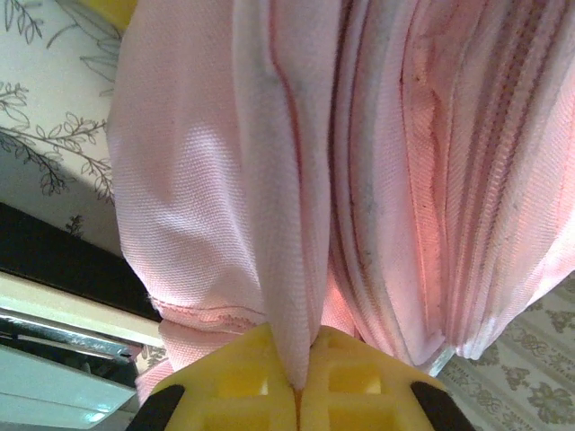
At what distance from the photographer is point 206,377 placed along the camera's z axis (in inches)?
2.61

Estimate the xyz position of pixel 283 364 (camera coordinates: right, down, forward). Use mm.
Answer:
(-1, 30, 71)

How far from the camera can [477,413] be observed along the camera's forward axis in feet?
2.212

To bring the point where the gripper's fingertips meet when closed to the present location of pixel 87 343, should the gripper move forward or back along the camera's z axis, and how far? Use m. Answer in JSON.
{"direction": "forward", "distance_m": 0.046}

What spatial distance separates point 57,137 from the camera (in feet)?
0.403

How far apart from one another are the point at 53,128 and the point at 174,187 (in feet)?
0.222

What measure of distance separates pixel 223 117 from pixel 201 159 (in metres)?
0.012

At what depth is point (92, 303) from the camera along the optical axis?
117 millimetres

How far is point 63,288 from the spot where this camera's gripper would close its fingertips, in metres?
0.076

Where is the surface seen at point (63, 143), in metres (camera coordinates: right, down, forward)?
(-0.082, -0.026, 0.125)

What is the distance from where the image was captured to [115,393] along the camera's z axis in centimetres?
15.1

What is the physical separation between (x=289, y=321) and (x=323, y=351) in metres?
0.014

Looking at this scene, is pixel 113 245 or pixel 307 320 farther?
pixel 113 245

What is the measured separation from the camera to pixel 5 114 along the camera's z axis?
0.112m

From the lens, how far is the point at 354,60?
0.067 m

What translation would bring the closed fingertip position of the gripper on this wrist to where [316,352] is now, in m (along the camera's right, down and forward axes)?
(0.004, -0.005, -0.019)

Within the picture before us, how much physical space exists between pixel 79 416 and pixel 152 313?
57 mm

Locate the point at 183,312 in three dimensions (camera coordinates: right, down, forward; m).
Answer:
(-0.033, 0.030, 0.107)

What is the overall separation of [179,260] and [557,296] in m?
0.831

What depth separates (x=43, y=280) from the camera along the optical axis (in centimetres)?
10.6

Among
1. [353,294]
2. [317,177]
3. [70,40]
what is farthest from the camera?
[70,40]

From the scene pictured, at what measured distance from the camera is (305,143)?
0.210 feet

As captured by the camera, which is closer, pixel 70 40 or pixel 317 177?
pixel 317 177

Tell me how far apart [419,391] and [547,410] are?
2.577 feet

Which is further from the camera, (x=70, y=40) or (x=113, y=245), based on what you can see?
(x=113, y=245)

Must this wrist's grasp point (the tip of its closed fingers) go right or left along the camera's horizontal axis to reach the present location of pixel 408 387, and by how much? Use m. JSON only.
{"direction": "right", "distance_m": 0.019}

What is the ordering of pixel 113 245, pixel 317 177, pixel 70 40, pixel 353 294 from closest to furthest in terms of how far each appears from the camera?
pixel 317 177 < pixel 353 294 < pixel 70 40 < pixel 113 245
